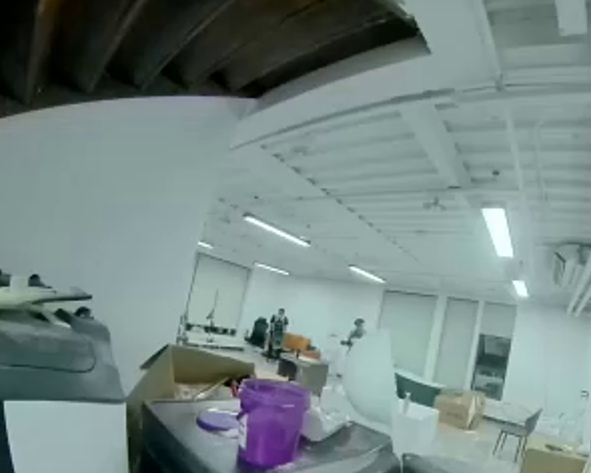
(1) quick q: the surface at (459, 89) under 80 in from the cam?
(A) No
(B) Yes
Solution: B
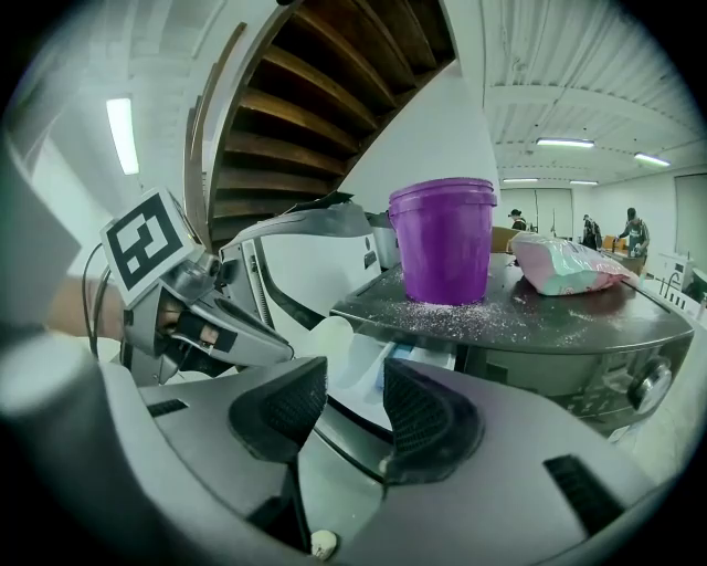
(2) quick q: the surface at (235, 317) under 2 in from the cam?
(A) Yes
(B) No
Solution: B
